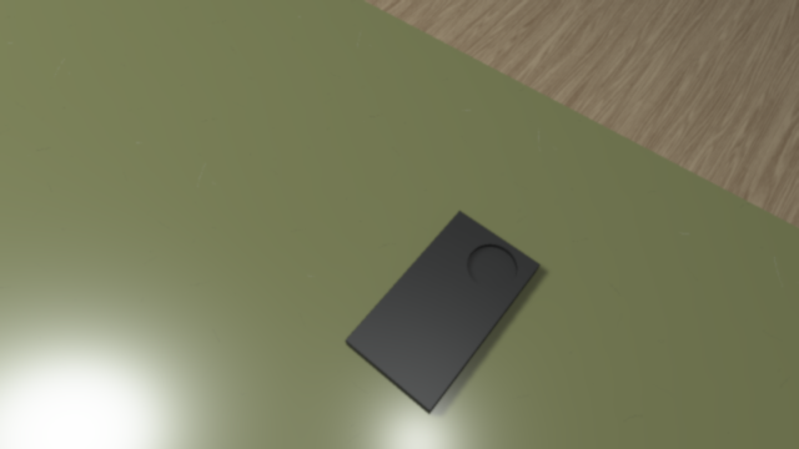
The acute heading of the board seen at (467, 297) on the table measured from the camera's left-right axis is 51 degrees.
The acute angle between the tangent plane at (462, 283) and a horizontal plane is 0 degrees.
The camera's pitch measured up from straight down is 29 degrees.
